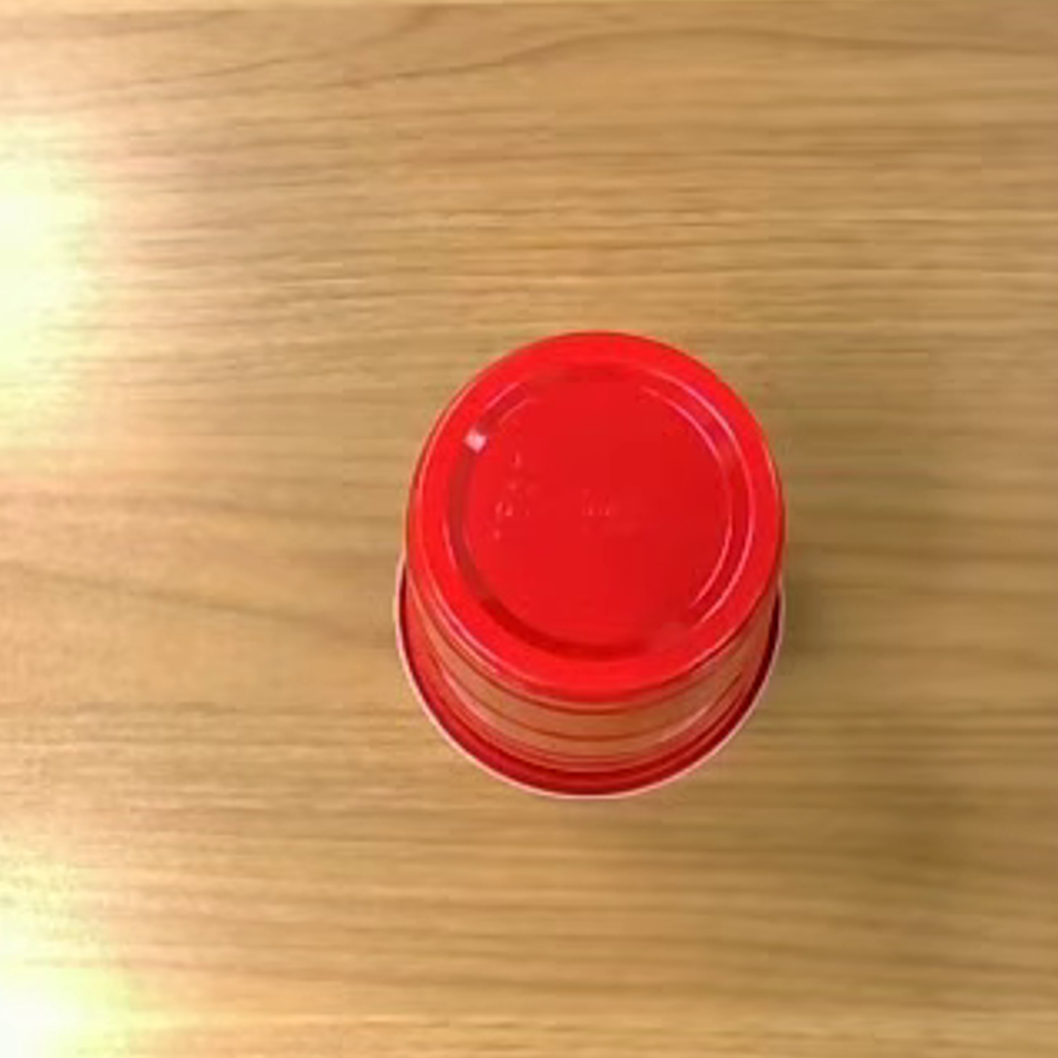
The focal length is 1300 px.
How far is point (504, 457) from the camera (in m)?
0.216
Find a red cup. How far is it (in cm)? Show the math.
Position in the image: (597, 507)
Opposite edges: (402, 556), (781, 572)
Apparent size = √((781 − 402)² + (572 − 556)²) = 379 px
Real size ≈ 6.3 cm
Distance = focal length × real size / apparent size = 1300 × 6.3 / 379 = 21.6 cm
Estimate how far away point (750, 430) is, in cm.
21.5
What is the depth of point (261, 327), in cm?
33.6
